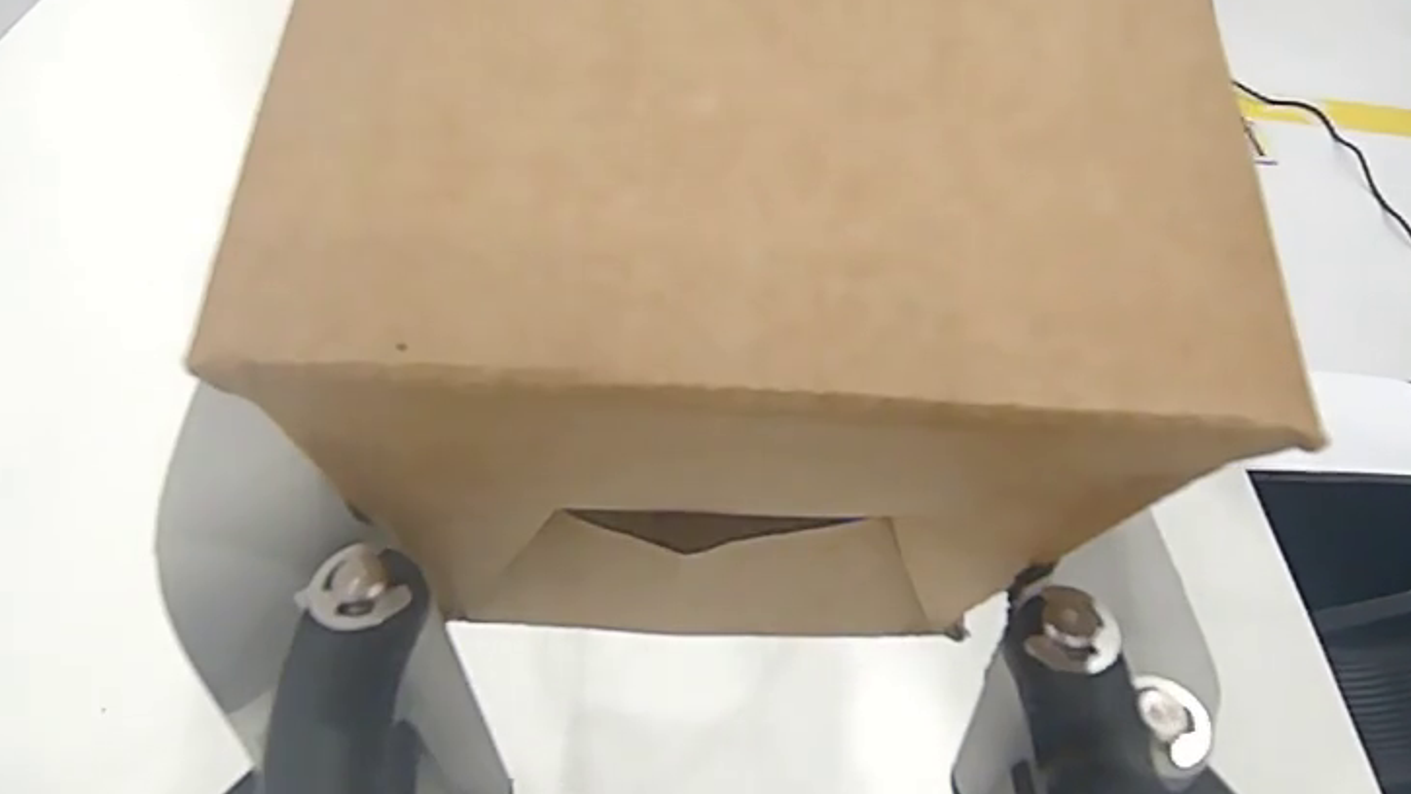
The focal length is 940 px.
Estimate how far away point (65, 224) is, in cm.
38.7
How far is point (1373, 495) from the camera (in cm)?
69.3
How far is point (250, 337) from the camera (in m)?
0.065
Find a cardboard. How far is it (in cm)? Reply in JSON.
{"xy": [746, 205], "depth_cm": 7.0}
